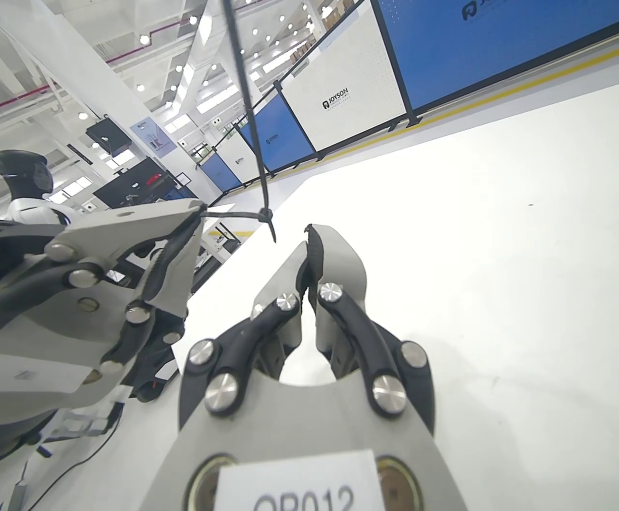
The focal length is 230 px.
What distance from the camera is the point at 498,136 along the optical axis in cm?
32.6

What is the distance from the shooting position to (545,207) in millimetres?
210

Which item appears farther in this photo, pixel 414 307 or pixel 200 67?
pixel 200 67

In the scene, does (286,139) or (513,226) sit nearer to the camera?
(513,226)

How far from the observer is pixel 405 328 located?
20.0 cm

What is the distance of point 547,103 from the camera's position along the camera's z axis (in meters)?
1.258

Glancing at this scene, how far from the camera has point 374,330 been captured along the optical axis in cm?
7.6

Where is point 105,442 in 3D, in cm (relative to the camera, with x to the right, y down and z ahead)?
(-134.8, 129.5, 136.6)

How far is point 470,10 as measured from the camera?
58.20 inches

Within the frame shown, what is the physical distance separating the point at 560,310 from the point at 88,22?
7405mm

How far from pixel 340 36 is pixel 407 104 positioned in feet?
2.870

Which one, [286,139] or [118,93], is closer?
[286,139]

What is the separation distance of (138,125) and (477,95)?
5.684 meters

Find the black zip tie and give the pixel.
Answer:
(251, 125)

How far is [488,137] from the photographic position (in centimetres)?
33.8

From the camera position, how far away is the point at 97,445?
4.546 feet

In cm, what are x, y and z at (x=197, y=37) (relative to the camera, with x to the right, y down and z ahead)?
(-279.7, -492.0, 518.7)

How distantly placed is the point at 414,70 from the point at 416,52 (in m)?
0.124
